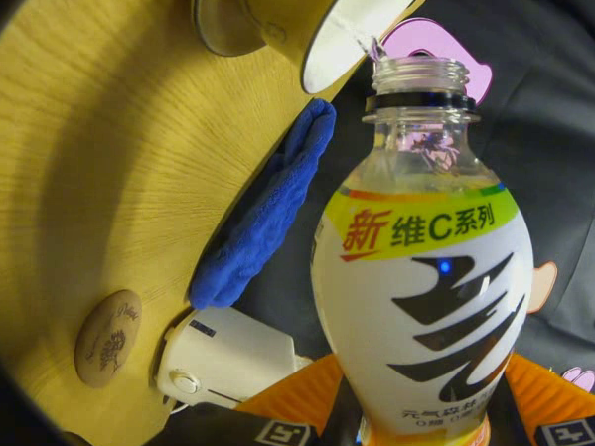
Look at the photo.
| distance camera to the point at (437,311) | 58 millimetres |
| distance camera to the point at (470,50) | 603 millimetres |
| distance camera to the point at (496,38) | 571 millimetres |
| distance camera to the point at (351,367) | 80 millimetres |
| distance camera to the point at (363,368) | 75 millimetres |
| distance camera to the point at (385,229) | 64 millimetres |
